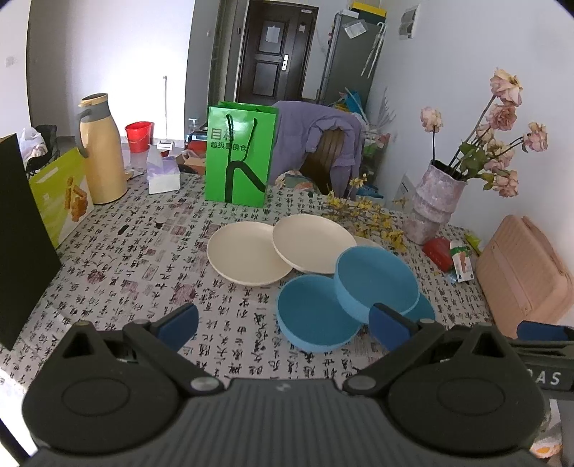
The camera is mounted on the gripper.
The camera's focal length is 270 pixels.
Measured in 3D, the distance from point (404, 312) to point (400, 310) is 1.1 inches.
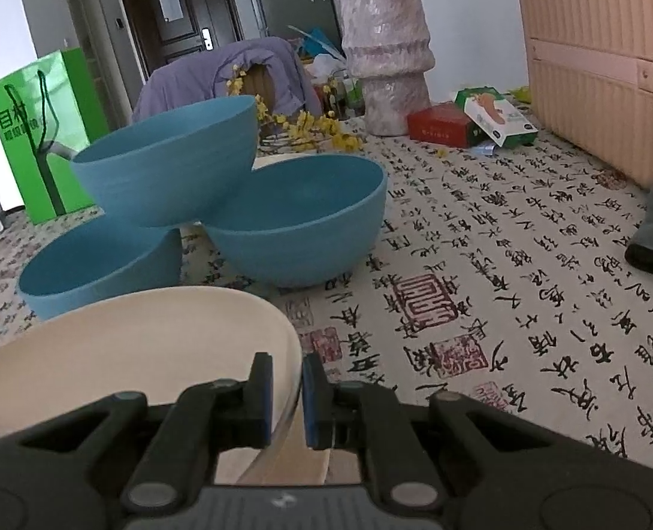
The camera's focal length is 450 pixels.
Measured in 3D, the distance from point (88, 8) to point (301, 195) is 180.7 inches.
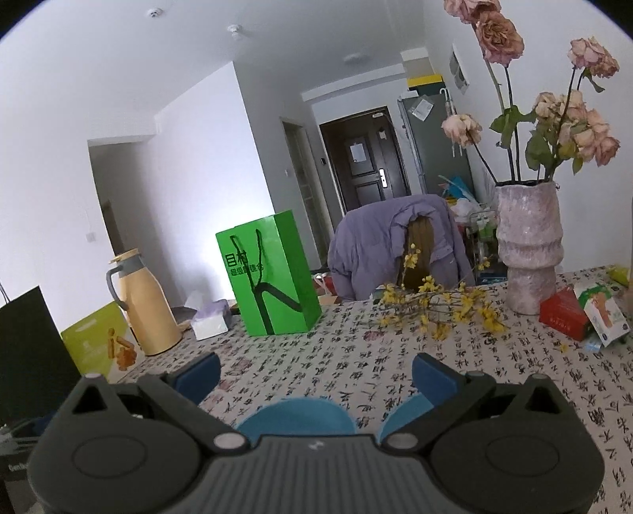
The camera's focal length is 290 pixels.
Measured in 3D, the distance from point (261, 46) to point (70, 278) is 123.5 inches.
